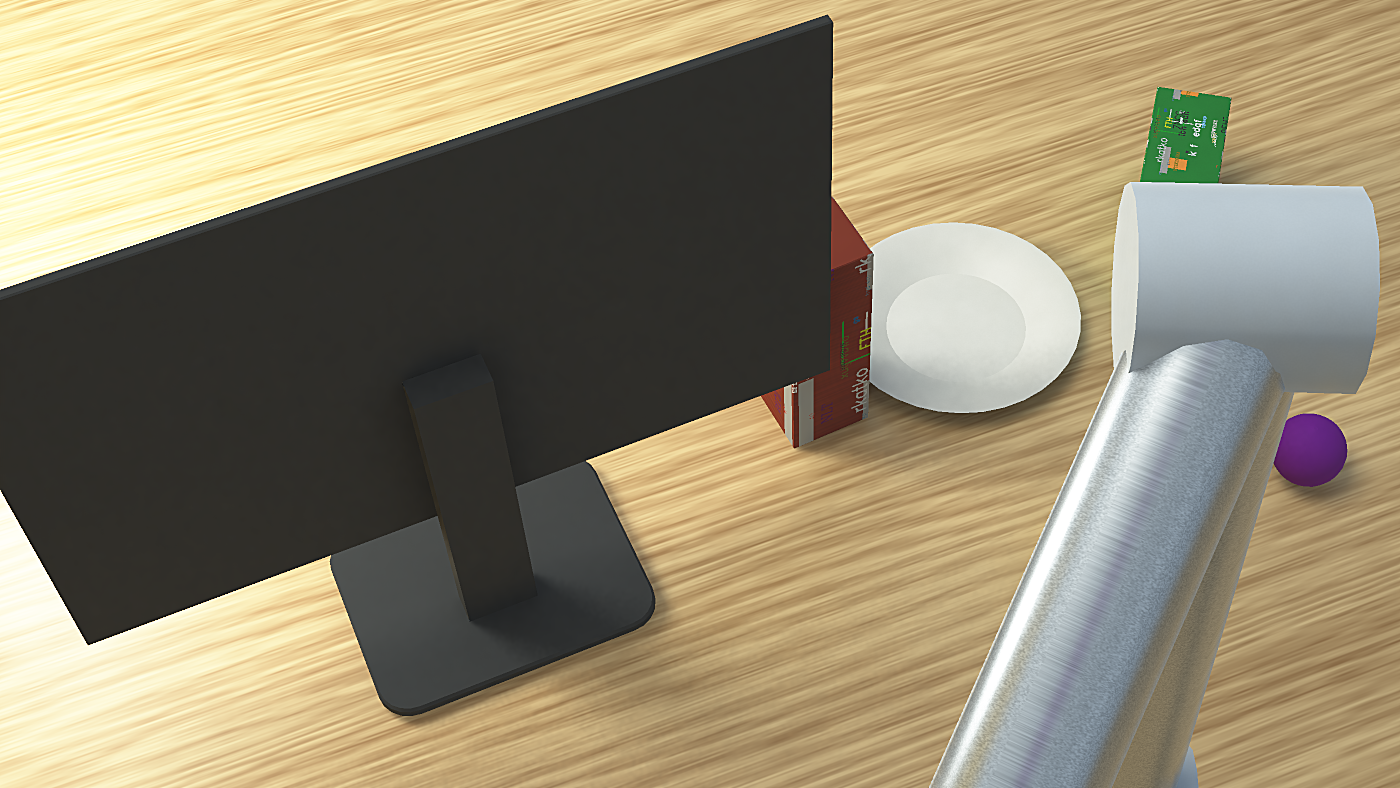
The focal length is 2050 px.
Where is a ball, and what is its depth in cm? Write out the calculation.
Pixel: (1310, 450)
Edges: (1302, 485), (1323, 416)
Size in pixels = √((1323 - 1302)² + (485 - 416)²) = 72 px
True size ≈ 5.5 cm
Distance from the camera = focal length · true size / size in pixels = 2050 · 5.5 / 72 = 156.6 cm
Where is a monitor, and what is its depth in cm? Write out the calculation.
Pixel: (430, 369)
Edges: (39, 558), (830, 295)
Size in pixels = √((830 - 39)² + (558 - 295)²) = 834 px
True size ≈ 56.8 cm
Distance from the camera = focal length · true size / size in pixels = 2050 · 56.8 / 834 = 139.6 cm
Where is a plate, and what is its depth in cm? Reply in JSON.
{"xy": [968, 318], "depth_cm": 170.9}
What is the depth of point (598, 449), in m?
1.495
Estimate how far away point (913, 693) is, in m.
1.505
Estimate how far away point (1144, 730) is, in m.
1.100
